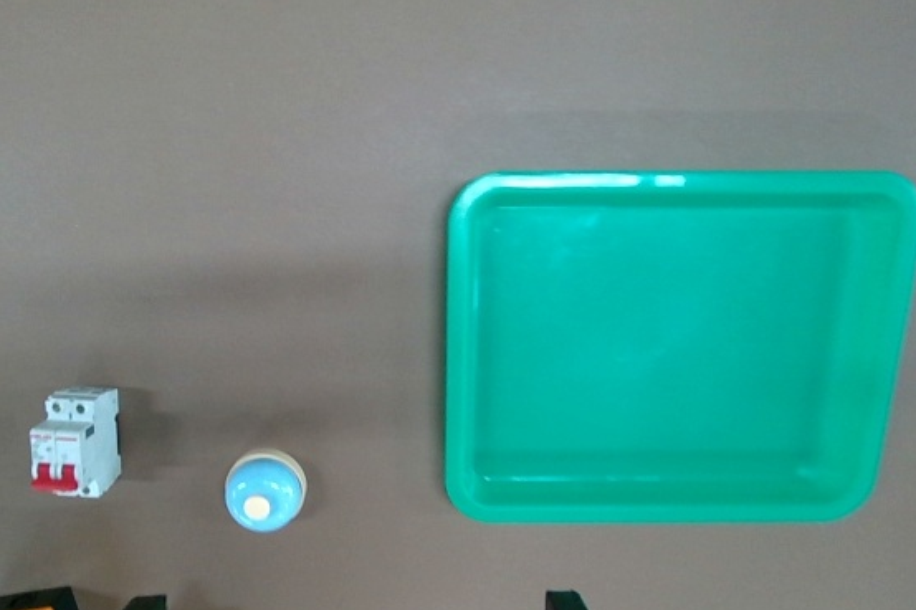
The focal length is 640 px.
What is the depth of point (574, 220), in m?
0.473
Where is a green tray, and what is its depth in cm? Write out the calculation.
Location: (677, 343)
Edge pixels: (683, 174), (683, 519)
Apparent span = 519 - 174 = 345 px
Actual span ~ 26.2 cm
Depth = focal length * actual span / apparent span = 640 * 26.2 / 345 = 48.6 cm
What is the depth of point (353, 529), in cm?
53.7
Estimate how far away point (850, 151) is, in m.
0.460
